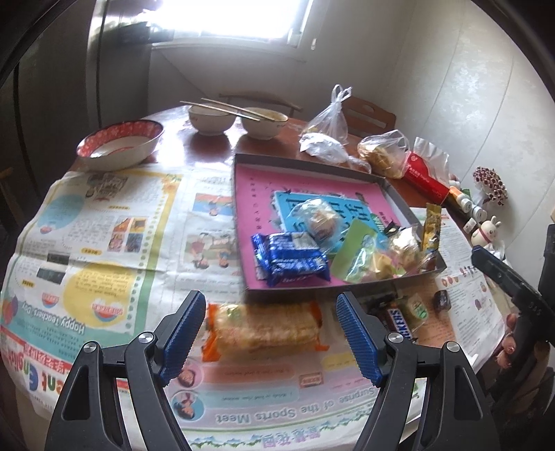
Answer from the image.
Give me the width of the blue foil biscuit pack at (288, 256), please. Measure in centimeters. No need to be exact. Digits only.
7

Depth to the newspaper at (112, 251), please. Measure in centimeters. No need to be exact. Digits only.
19

